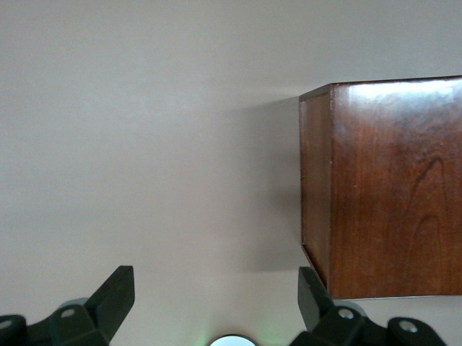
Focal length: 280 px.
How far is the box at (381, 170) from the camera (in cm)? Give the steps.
Real size ≈ 33.8 cm
Edge pixels: (380, 81), (383, 296)
Size in the image = √((383 - 380)² + (296 - 81)²) = 215 px
Depth = focal length × real size / size in the image = 280 × 33.8 / 215 = 44.0 cm
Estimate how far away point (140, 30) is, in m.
0.581
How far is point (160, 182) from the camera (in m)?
0.642
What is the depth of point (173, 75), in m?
0.597
